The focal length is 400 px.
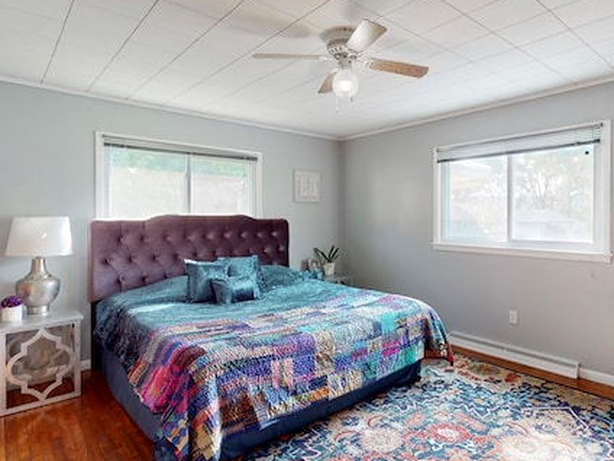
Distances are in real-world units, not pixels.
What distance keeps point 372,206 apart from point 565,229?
2272 millimetres

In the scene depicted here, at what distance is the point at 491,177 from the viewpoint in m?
3.91

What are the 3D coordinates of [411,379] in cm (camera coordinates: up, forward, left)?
(-120, 323, -86)

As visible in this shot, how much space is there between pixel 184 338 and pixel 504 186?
3.16m

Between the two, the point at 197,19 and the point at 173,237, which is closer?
the point at 197,19

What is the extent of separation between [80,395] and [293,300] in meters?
1.75

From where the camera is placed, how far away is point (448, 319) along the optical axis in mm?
4241

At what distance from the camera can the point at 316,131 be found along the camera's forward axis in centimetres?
510

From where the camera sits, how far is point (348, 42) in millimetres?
2113

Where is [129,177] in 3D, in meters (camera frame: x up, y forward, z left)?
(0.51, 4.05, 1.68)

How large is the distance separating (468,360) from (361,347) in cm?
161

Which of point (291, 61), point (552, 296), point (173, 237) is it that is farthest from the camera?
point (173, 237)

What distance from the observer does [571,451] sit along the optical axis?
7.31 feet

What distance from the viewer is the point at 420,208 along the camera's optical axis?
4.49 m

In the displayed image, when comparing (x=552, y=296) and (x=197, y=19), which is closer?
(x=197, y=19)

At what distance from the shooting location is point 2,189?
11.3 feet

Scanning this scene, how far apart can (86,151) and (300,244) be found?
249 cm

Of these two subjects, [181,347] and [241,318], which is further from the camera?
[241,318]

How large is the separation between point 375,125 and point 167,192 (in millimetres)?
2442

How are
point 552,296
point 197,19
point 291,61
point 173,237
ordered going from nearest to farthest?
1. point 197,19
2. point 291,61
3. point 552,296
4. point 173,237

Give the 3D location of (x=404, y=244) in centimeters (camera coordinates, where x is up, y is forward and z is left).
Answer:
(-16, 471, -118)

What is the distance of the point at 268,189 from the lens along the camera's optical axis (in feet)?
16.0

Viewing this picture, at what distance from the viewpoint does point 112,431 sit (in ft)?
9.06
